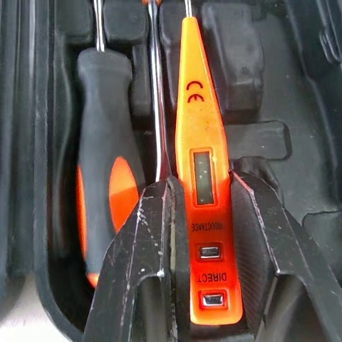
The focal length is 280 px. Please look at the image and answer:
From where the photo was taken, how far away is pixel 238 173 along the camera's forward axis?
95 mm

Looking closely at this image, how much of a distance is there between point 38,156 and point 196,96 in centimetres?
5.7

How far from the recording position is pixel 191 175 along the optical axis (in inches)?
3.72

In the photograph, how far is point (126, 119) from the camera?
105 millimetres

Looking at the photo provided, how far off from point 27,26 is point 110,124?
0.163 feet

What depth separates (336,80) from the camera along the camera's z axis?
0.123 m

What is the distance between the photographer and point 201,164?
9.5 centimetres

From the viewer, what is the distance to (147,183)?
10.9 cm

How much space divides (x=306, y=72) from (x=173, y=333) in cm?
12.5

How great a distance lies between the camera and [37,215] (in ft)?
0.294

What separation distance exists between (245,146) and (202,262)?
58mm

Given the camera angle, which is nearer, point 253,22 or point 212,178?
point 212,178

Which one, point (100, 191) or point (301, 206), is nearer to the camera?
point (100, 191)

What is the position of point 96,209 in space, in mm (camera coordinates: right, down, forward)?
(-24, 12, 92)

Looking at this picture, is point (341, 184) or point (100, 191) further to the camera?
point (341, 184)

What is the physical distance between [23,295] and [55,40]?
95 mm

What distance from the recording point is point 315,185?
0.121 m

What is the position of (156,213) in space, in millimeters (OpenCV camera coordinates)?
(-4, 11, 72)

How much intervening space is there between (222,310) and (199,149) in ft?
0.172

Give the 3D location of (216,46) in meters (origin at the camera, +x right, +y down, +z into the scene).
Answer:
(0.019, -0.052, 0.117)

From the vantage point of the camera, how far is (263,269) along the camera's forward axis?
6.0cm
